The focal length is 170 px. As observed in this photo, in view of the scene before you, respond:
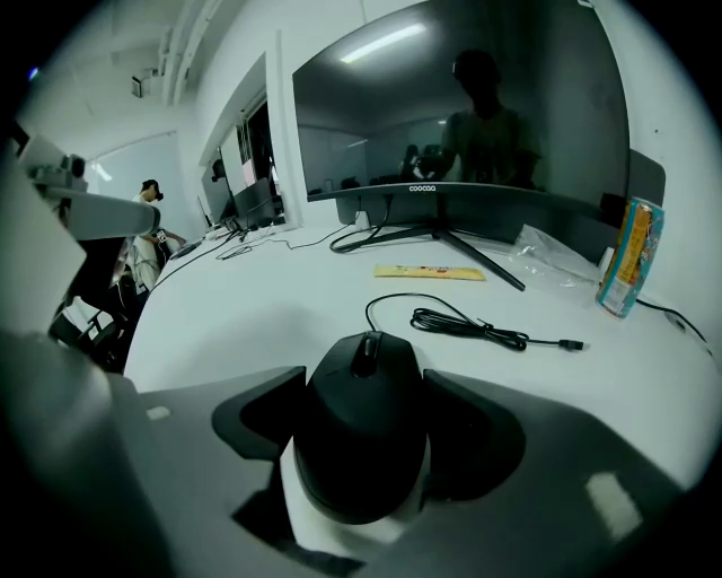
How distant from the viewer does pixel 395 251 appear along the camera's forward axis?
12.13 inches

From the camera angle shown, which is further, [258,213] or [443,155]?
[258,213]

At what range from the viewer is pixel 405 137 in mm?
215

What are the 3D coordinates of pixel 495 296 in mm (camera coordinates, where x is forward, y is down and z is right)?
(167, 12, 151)

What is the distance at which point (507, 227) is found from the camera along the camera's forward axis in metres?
0.264

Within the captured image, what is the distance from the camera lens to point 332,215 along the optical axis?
614 millimetres

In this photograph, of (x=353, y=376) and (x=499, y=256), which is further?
(x=499, y=256)

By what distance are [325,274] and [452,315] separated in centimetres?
18.5

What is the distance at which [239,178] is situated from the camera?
1266mm

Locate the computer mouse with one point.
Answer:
(361,440)

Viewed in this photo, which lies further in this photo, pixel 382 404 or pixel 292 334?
pixel 292 334

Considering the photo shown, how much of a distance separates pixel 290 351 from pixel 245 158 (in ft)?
5.961

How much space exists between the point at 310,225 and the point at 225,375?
2.216 feet

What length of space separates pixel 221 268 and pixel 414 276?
466mm

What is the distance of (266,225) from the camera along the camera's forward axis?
2.205 ft

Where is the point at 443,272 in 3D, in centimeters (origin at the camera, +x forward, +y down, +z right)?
(21.2, -1.7, 10.6)

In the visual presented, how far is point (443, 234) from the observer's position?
303 mm

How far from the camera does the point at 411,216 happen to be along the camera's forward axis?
355 millimetres
